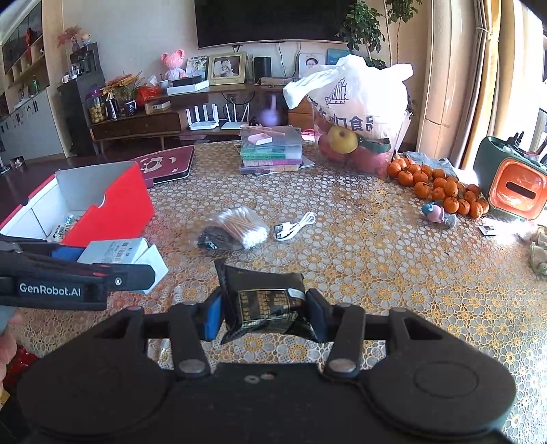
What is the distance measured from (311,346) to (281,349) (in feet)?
0.10

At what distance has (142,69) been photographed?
1.80m

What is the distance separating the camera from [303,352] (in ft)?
0.81

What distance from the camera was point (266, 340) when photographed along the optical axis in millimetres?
260

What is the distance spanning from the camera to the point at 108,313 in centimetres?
28.4

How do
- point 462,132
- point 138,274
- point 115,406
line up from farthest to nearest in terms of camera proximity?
point 462,132
point 138,274
point 115,406

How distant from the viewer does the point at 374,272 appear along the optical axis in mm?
323

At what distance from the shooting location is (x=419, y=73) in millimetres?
1229

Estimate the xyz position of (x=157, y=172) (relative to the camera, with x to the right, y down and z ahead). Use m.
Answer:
(-0.259, -0.142, 0.544)

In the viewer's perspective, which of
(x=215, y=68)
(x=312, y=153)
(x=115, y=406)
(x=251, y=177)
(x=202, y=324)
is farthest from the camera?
(x=215, y=68)

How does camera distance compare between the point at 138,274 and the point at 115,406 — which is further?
the point at 138,274

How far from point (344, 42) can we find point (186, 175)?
1.60 metres

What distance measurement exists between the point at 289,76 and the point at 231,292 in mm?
1982

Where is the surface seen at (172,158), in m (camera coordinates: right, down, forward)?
(-0.241, -0.187, 0.592)

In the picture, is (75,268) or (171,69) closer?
(75,268)

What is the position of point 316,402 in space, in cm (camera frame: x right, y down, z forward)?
(1.0, 3.6, 4.5)

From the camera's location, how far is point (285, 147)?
0.53 m

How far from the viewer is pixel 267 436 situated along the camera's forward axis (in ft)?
0.12

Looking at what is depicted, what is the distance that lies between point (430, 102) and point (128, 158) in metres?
2.38

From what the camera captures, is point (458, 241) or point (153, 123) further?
point (153, 123)

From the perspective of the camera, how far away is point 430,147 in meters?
1.36

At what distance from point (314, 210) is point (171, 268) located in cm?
25.2

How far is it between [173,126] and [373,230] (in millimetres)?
1887
